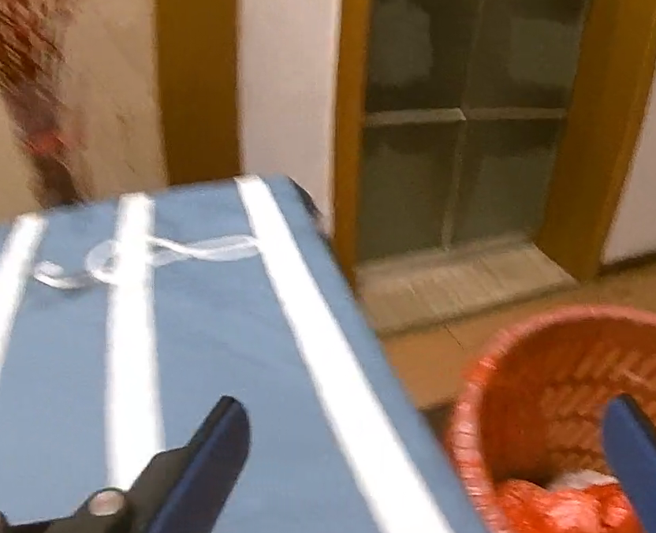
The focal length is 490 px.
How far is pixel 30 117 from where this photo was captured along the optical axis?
507 millimetres

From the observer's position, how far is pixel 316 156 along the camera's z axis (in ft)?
3.452

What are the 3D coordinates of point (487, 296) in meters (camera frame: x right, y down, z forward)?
(0.546, 0.104, 1.600)

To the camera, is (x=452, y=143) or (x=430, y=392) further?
(x=452, y=143)

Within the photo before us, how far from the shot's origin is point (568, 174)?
160.0 centimetres

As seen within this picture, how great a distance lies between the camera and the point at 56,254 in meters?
0.420

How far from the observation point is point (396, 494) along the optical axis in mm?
229

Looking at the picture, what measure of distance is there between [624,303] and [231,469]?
183.6 cm

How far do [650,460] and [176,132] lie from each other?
965 mm

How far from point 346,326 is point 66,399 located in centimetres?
20.4

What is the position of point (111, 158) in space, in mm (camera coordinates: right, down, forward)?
(-447, -215, 900)

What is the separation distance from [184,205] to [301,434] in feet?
1.016

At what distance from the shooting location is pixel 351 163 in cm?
107.3

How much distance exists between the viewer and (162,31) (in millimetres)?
792

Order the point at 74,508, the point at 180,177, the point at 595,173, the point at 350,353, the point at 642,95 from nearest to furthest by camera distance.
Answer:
the point at 74,508, the point at 350,353, the point at 180,177, the point at 642,95, the point at 595,173

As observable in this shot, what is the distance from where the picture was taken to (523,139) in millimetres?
1576

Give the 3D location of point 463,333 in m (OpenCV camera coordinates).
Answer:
(0.417, 0.211, 1.455)

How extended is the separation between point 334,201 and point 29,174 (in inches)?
27.67

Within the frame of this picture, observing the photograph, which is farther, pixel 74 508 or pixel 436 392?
pixel 436 392

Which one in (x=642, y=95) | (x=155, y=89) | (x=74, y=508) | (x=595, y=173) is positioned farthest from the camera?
(x=595, y=173)

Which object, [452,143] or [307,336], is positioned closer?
[307,336]

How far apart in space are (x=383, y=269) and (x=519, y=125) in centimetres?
69.4

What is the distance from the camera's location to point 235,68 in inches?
34.43
